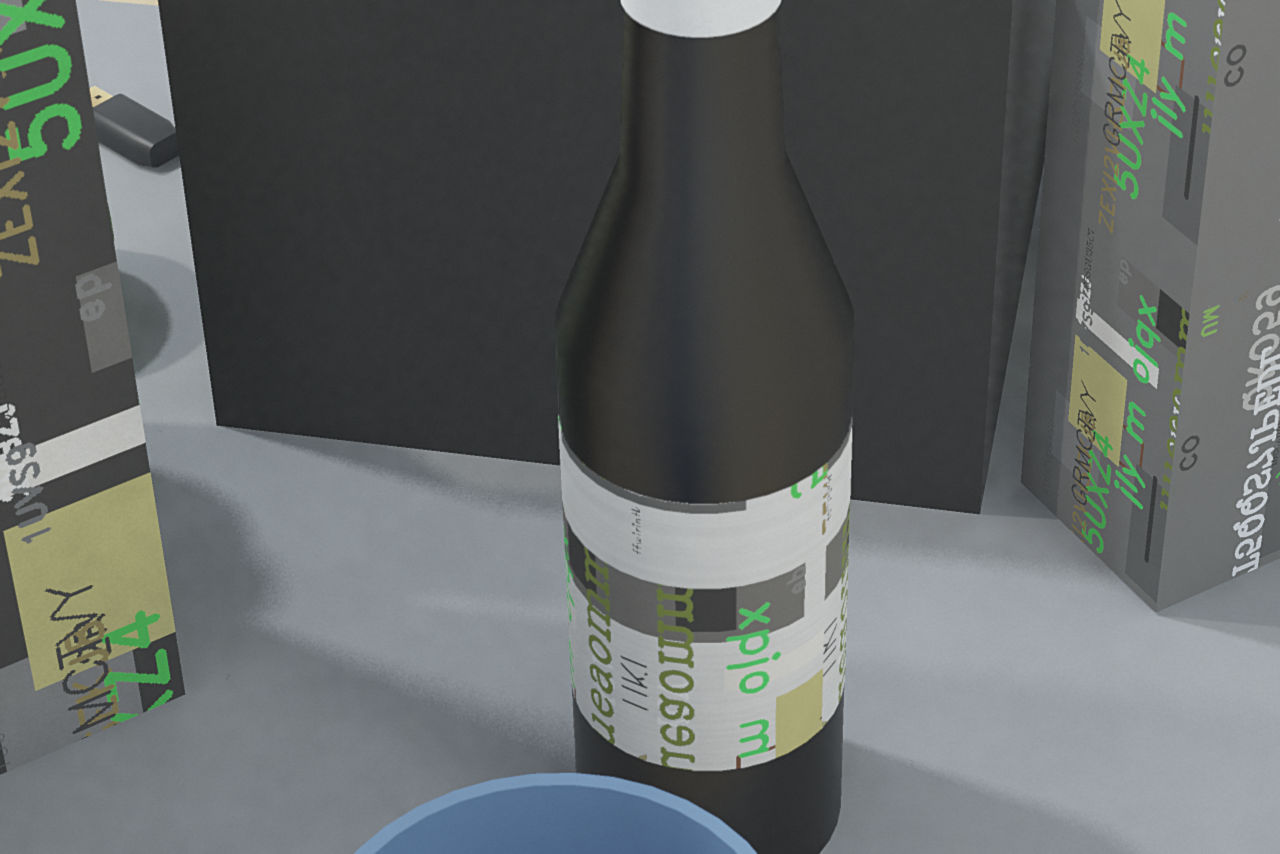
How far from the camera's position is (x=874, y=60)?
71.4 centimetres

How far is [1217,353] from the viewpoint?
0.718m

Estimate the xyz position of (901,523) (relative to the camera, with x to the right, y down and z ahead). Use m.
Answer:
(0.065, 0.024, 0.791)

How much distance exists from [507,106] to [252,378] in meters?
0.117

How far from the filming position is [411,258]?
77.7cm

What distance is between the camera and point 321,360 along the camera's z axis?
2.638ft

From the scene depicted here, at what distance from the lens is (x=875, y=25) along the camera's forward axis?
708mm

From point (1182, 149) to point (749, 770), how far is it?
0.164 metres

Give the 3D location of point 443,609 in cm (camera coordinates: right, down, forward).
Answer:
(-4.8, 4.4, 77.0)

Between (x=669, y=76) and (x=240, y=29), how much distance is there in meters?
0.195

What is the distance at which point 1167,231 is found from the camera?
70.1 centimetres

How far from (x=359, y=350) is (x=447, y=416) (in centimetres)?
2.9

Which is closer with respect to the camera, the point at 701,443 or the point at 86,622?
the point at 701,443

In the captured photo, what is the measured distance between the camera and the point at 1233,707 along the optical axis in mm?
738

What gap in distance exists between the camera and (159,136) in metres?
0.912

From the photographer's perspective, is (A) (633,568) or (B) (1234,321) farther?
(B) (1234,321)

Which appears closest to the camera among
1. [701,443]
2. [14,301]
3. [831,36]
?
[701,443]
